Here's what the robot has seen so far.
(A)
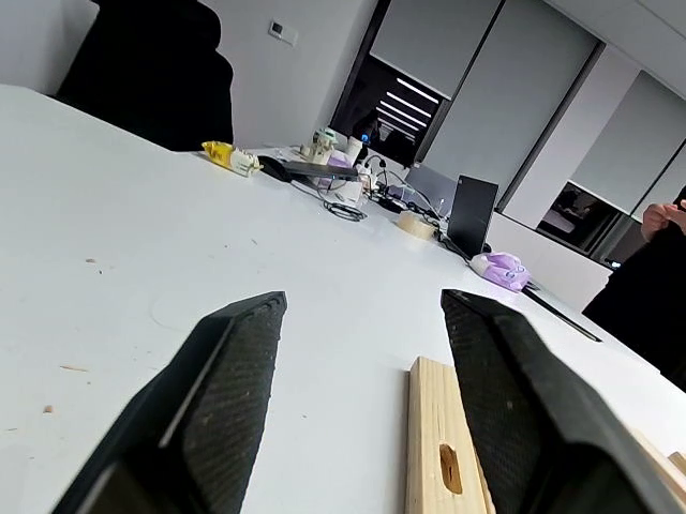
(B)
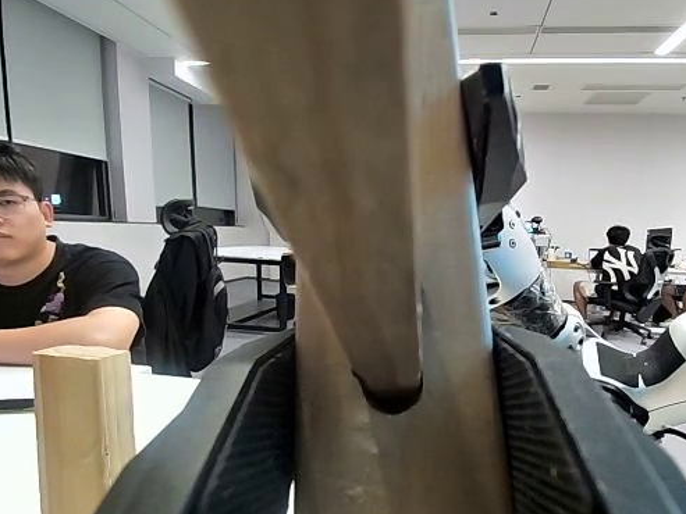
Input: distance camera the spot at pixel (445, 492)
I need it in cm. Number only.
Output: 6.9
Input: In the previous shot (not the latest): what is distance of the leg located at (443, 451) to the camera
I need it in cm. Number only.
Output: 18.8
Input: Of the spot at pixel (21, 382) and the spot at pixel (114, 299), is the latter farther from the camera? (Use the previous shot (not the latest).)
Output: Yes.
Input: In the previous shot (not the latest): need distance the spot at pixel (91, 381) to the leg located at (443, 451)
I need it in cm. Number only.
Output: 18.3
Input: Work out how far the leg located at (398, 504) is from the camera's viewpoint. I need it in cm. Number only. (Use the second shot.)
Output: 6.9
